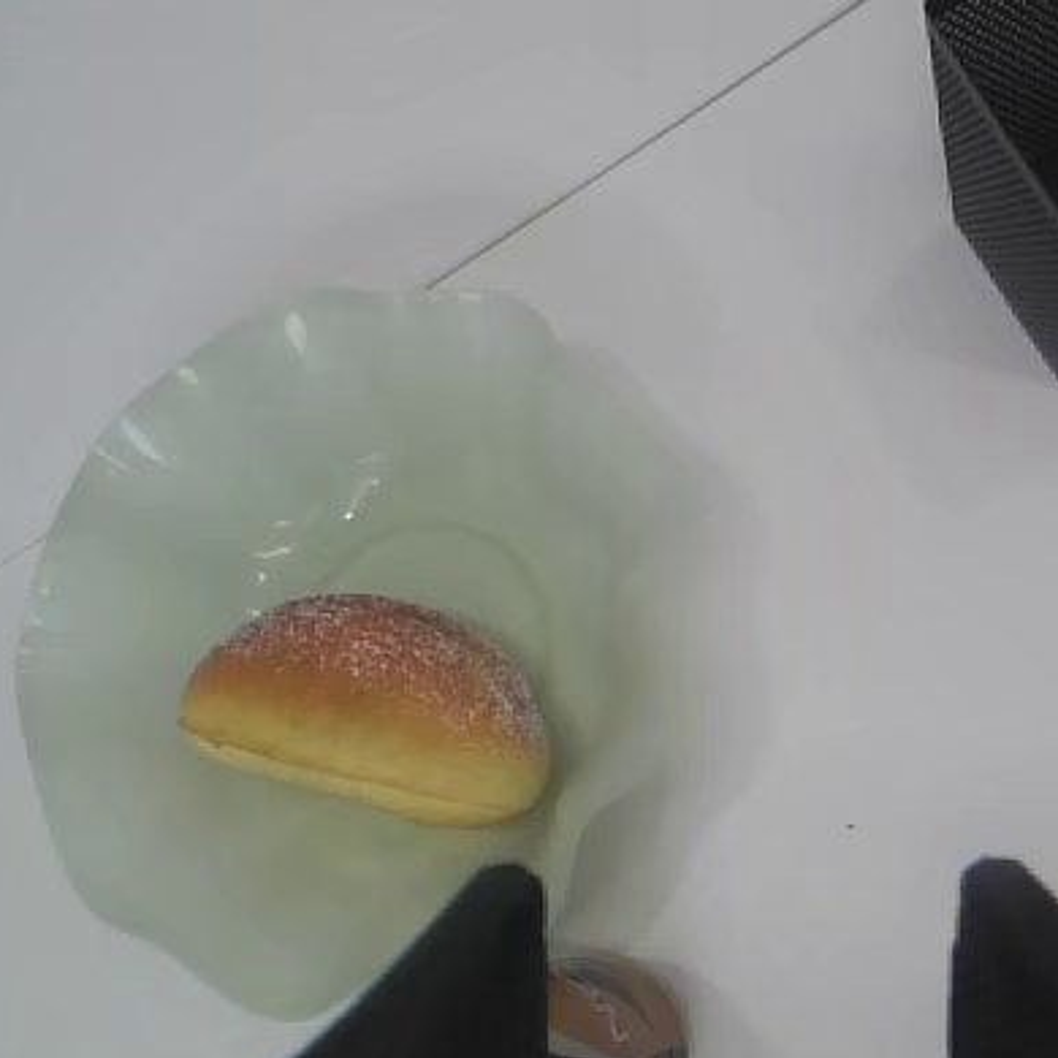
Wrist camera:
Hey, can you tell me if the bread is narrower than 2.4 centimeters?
nope

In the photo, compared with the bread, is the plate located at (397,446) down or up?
up

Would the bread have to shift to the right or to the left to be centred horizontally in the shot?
right

